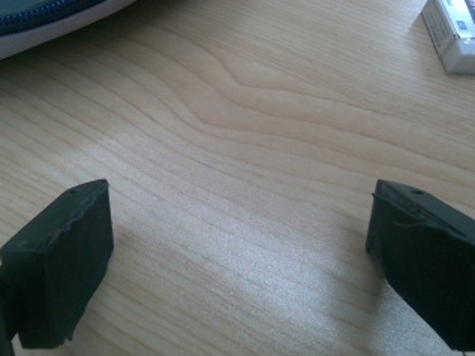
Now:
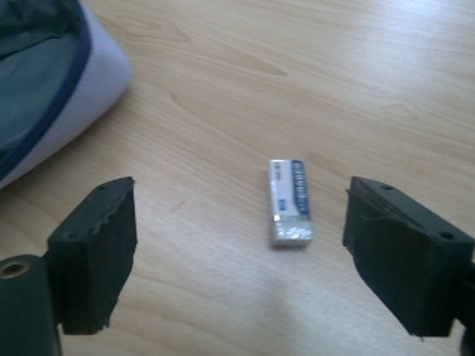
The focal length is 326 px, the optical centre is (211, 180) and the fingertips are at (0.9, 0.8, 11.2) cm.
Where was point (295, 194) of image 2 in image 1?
[474, 17]
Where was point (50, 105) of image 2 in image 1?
out of view
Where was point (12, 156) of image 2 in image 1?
out of view
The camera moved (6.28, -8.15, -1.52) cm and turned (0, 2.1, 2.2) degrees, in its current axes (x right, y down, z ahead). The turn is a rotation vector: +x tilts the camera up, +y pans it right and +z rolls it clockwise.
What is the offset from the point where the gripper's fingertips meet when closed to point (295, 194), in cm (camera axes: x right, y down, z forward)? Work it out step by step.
Match in image 1: (474, 17)
Lens distortion: small
Corrected for the turn = (474, 17) rotated by (0, -2.1, -2.2) degrees = (449, 12)
Shift in y = 12 - 194 = -182 px
Pixels from centre = 12 - 180 = -168 px
Depth = (focal length * move down - pixels from centre * move ahead) / shift = (326 * (-8.15) - (-168) * (-1.52)) / (-182) = (-2656.9 - 255.36) / (-182) = -2912.26 / (-182) = 16.0 cm
Right of the camera = (x - centre x) * depth / focal length = (295 - 211) * 16.0 / 326 = 4.1 cm
Down from the camera = (y - centre y) * depth / focal length = (194 - 180) * 16.0 / 326 = 0.7 cm
From the fingertips = (right, down, depth) - fingertips = (4.1, 0.7, 16.0) - (0.9, 0.8, 11.2) = (3.2, -0.1, 4.8) cm
Between the fingers? no
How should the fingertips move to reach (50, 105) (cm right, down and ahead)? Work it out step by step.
Match in image 1: out of view, so can't triangulate
Depth ~ 13.9 cm
Right of the camera = (x - centre x) * depth / focal length = (50 - 211) * 13.9 / 326 = -6.9 cm
Down from the camera = (y - centre y) * depth / focal length = (105 - 180) * 13.9 / 326 = -3.2 cm
From the fingertips = (right, down, depth) - fingertips = (-6.9, -3.2, 13.9) - (0.9, 0.8, 11.2) = (-7.8, -4.0, 2.7) cm
Between the fingers? no
